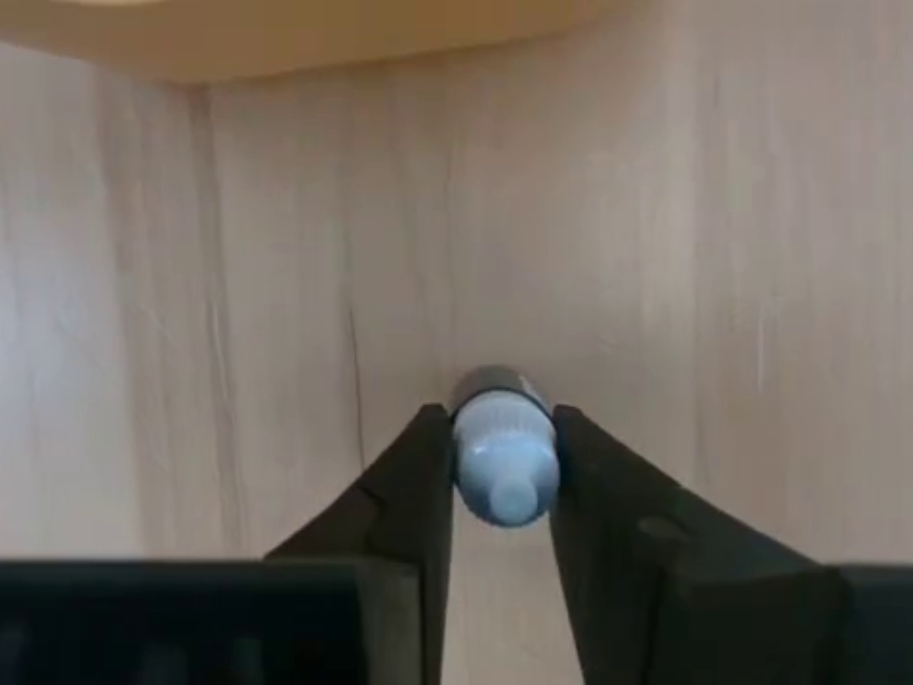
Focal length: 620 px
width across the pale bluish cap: 0.5 in
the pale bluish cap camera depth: 3.2 in
